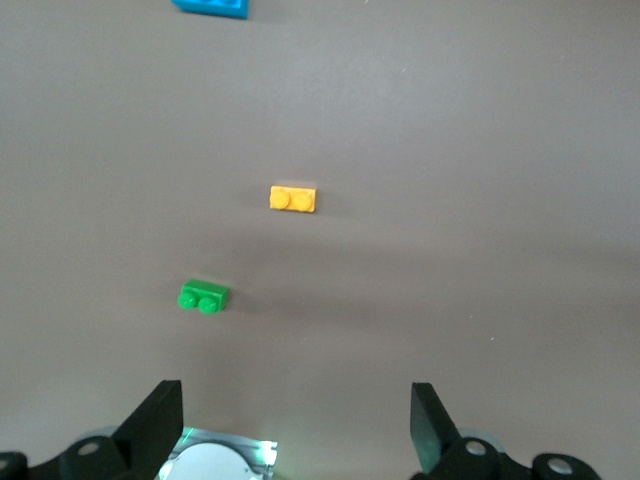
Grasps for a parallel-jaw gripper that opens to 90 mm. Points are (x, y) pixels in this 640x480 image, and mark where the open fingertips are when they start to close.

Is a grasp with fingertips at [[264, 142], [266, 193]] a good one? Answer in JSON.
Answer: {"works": false, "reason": "slips"}

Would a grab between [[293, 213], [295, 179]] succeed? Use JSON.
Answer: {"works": true}

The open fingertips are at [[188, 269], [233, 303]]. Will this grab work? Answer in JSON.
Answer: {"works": false, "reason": "slips"}

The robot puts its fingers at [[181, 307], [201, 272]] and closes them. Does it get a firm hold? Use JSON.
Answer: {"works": true}

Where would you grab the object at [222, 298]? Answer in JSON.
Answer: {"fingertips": [[181, 279], [228, 311]]}

